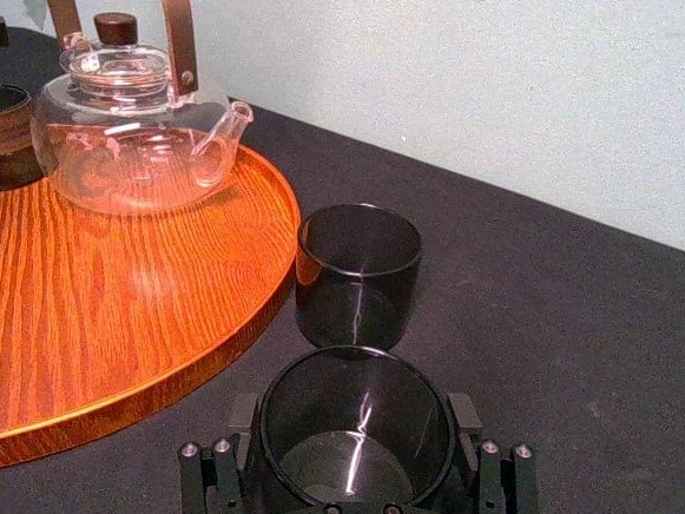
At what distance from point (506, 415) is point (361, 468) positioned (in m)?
0.08

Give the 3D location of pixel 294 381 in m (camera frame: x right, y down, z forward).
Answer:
(-0.019, 0.049, 0.180)

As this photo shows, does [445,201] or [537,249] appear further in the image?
[445,201]

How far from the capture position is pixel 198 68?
1.887ft

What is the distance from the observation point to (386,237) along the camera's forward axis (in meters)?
0.27

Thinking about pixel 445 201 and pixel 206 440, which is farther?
pixel 445 201

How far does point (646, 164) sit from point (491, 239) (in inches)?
5.24

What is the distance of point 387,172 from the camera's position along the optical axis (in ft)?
1.40

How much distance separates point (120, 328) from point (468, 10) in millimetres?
348

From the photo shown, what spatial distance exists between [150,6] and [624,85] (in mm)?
532

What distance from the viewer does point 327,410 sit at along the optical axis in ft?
0.63

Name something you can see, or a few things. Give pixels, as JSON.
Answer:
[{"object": "glass", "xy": [355, 417]}]

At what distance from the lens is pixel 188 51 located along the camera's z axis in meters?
0.29

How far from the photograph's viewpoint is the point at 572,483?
0.654 ft

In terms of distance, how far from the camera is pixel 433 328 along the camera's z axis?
0.27 m

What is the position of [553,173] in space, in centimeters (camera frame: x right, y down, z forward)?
(17.9, -7.0, 39.6)

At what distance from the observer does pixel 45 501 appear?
0.580 ft

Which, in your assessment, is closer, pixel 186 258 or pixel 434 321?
pixel 434 321
